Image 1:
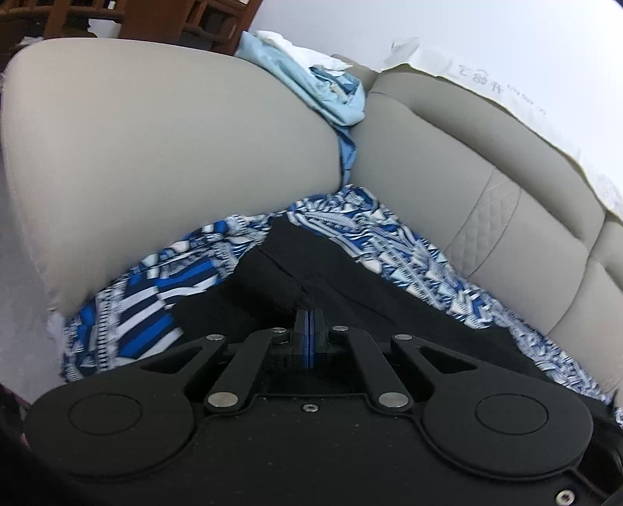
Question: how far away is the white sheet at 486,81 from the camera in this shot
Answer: 48.1 cm, roughly.

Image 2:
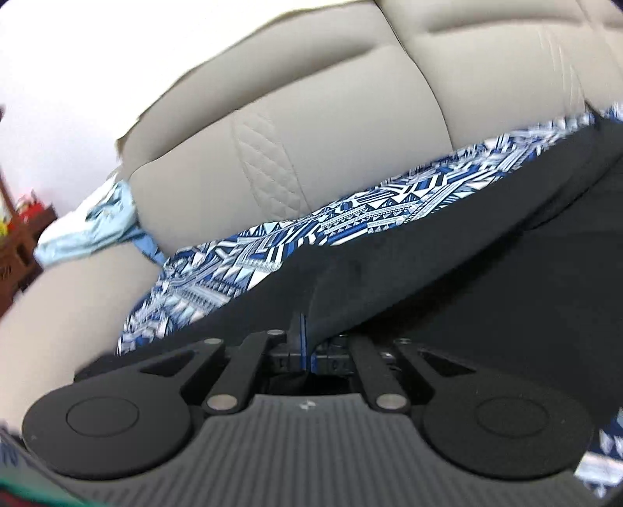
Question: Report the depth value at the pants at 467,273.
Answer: Somewhere near 16.5 cm.

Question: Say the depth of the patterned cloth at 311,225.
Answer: It's about 39.6 cm away.

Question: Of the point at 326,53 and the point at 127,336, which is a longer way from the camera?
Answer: I'd go with the point at 326,53.

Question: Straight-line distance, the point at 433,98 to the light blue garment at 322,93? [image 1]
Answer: About 24.2 cm.

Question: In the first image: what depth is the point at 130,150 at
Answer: The camera is 19.3 cm from the point at 130,150.

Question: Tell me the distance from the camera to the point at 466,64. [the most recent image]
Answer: The camera is 39.1 cm from the point at 466,64.

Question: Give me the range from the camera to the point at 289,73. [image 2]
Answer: Close to 46.2 cm.

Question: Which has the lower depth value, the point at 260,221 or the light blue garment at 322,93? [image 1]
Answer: The closer one is the point at 260,221.

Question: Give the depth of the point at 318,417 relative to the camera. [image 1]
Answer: I'd say 5.5 cm.

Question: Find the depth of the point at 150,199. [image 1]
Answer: Somewhere near 20.9 cm.

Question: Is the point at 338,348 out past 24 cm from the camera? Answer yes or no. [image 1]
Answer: No.

